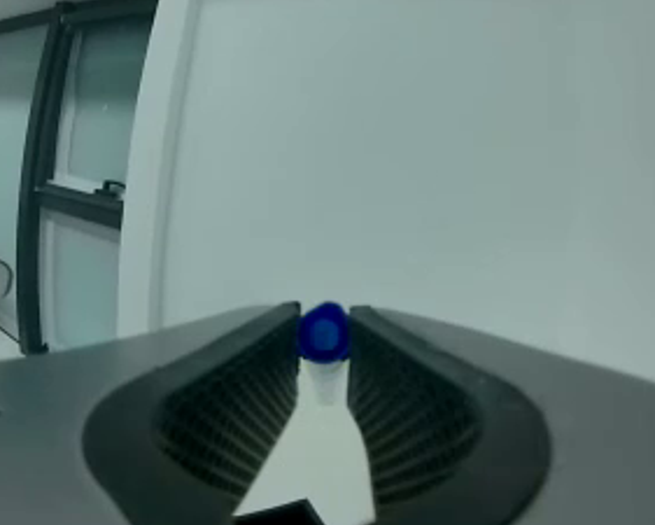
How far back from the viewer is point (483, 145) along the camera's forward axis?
2.076ft

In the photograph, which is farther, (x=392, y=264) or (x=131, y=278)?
(x=131, y=278)

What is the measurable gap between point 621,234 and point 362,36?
2.019ft

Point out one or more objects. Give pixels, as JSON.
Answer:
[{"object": "blue cap", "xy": [320, 334]}]

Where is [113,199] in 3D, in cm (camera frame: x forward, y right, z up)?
(118.1, -79.1, 18.6)

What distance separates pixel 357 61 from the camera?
2.134ft

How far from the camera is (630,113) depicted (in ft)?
1.30

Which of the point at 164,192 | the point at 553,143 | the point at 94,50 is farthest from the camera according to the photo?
the point at 94,50

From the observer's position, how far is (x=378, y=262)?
2.425ft

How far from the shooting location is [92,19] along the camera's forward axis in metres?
1.05

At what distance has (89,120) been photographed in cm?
122.1

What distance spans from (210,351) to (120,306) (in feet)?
3.14

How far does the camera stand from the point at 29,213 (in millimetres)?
1302

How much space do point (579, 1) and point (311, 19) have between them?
58.9cm

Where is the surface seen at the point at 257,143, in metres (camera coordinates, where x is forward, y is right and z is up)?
(0.748, -0.159, 0.259)

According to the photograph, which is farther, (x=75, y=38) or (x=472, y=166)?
(x=75, y=38)

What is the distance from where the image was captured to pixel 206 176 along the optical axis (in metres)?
0.80

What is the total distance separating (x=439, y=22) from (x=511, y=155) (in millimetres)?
317
